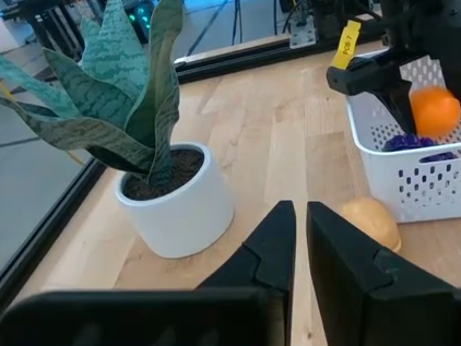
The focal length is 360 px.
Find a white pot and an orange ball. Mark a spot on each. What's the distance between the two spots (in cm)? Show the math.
White pot: pixel (181, 221), depth ≈ 32.0 cm
Orange ball: pixel (436, 107), depth ≈ 34.0 cm
Gap in the image plane ≈ 26.3 cm
Depth gap = 34.0 − 32.0 = 2.0 cm
Total distance = √(gap in the image plane² + depth gap²) = √(26.3² + 2.0²) = 26.4 cm
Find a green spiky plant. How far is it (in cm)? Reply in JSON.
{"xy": [98, 105], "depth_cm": 28.2}
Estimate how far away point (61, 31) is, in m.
3.518
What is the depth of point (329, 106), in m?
0.501
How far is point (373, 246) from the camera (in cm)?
7.5
